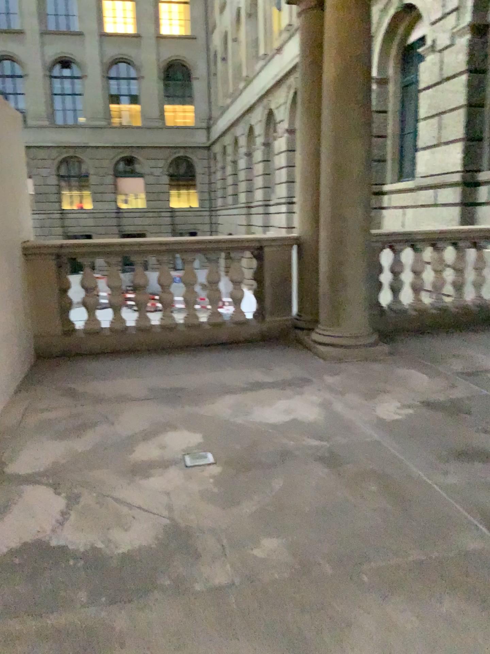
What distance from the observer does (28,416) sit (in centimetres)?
340

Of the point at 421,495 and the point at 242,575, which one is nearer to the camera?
the point at 242,575

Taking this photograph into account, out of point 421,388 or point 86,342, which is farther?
point 86,342

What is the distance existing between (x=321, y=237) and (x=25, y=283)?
2.44 meters

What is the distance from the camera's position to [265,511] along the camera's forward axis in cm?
222

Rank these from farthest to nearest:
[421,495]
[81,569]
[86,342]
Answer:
[86,342], [421,495], [81,569]

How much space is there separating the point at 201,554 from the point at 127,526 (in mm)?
358

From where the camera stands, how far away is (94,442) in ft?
9.74

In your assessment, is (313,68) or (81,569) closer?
(81,569)

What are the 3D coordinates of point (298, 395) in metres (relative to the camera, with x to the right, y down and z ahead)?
(0.37, 0.51, 3.66)

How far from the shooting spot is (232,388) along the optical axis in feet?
12.7

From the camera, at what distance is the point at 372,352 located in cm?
458

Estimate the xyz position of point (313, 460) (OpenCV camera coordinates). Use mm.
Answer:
(348, 695, 2693)

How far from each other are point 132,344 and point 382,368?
86.0 inches

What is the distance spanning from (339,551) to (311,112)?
12.8ft

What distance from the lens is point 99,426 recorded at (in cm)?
319

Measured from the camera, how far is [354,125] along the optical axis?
4.17 metres

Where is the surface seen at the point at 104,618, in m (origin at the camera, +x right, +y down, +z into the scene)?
(-0.42, 0.90, 1.64)

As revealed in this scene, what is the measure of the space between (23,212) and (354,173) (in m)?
2.66

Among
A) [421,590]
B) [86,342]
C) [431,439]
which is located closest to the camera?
[421,590]

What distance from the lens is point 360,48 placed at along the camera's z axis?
406 cm

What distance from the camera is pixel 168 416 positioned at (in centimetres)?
335

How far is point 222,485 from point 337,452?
0.67 metres
